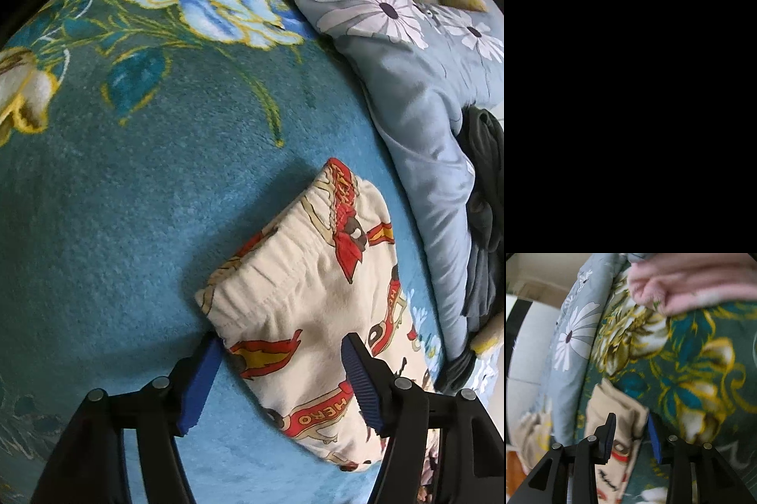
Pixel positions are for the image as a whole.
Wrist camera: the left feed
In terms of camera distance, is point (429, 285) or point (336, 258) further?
point (429, 285)

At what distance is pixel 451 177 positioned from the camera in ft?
0.524

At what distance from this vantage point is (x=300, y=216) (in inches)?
4.36

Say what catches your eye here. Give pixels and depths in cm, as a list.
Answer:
- teal bed blanket (101, 232): 8.8 cm

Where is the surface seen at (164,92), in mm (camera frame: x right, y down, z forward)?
(-48, -84, 99)

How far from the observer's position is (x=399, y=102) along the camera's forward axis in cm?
14.3

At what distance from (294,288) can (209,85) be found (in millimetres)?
123

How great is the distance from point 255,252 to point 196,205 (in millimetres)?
36

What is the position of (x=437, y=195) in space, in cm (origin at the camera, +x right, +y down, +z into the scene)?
(17.2, -5.9, 17.0)

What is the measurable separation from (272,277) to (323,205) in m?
0.046

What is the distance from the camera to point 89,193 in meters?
0.085

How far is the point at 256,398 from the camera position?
0.399 feet

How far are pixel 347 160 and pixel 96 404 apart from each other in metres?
0.202

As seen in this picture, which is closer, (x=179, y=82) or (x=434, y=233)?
(x=179, y=82)

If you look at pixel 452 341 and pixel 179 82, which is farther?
pixel 452 341

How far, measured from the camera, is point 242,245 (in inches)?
4.73

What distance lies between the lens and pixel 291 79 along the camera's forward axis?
0.447 ft

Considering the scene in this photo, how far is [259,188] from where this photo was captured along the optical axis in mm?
125
